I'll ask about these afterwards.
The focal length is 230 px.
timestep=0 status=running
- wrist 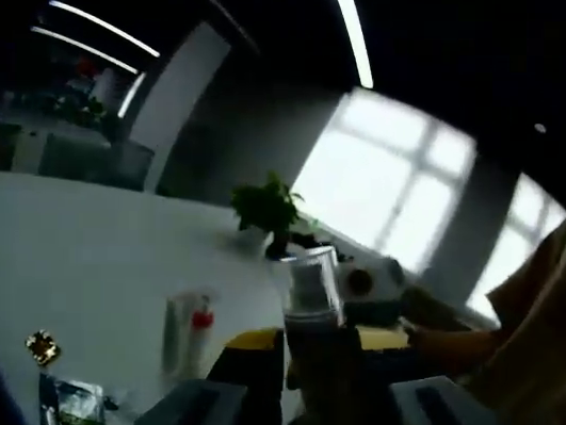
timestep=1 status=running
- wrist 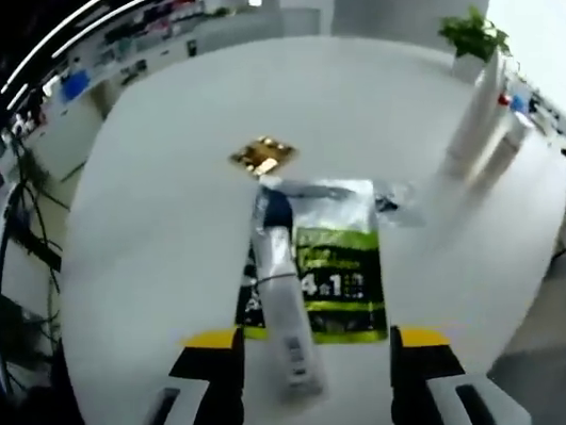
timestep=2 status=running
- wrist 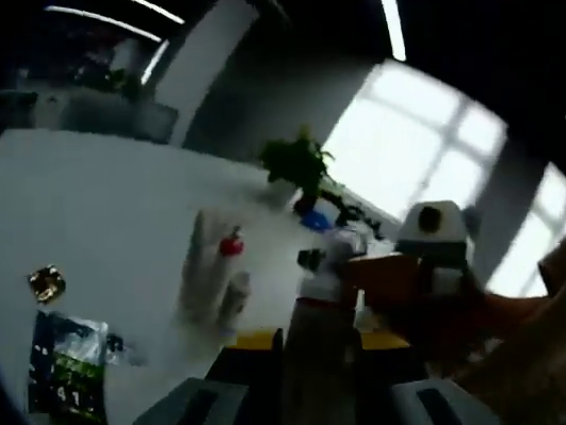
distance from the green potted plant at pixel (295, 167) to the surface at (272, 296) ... 0.7m
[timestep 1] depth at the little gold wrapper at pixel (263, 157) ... 0.3m
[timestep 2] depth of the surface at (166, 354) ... 0.2m
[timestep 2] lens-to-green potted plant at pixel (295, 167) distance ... 1.0m
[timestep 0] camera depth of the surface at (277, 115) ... 2.7m
